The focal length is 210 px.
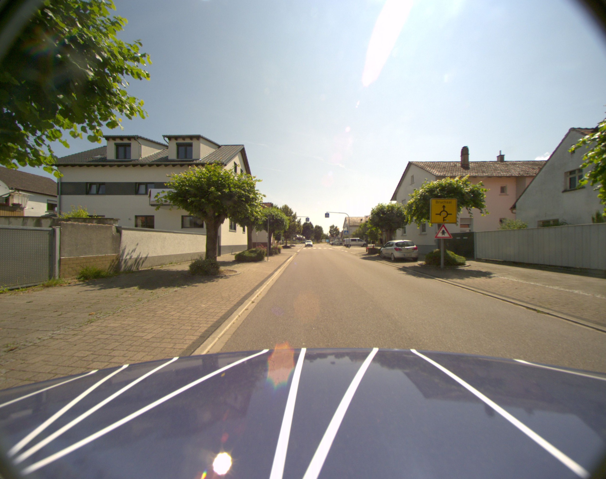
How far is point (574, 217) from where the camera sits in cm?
1085

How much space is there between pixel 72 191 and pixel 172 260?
15.2 metres

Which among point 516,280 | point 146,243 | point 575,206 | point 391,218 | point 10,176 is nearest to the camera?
point 10,176

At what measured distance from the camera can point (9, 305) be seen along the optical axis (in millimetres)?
4772

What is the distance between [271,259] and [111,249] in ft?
35.7

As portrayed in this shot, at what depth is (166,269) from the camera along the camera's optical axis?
1051cm

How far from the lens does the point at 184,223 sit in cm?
1828

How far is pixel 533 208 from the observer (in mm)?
12867

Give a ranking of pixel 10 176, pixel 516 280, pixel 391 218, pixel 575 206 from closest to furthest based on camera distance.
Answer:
pixel 10 176 < pixel 516 280 < pixel 575 206 < pixel 391 218

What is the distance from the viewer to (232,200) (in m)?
8.80

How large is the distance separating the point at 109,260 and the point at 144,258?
5.57 feet

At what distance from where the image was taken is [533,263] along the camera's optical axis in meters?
10.3

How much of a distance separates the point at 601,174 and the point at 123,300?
1133cm

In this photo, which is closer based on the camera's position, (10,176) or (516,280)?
(10,176)

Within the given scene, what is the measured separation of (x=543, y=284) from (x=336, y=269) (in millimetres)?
7602

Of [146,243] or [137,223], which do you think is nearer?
[146,243]

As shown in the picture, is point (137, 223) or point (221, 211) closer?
point (221, 211)

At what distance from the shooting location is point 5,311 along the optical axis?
14.3 ft

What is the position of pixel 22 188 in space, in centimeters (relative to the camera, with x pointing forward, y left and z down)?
(2216, 2938, -556)

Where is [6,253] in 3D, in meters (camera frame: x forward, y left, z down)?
(5.24, 7.34, 0.29)

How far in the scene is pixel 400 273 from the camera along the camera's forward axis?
10455mm

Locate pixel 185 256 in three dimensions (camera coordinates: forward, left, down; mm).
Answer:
(12770, 7104, 860)

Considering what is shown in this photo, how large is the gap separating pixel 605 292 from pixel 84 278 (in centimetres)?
1576
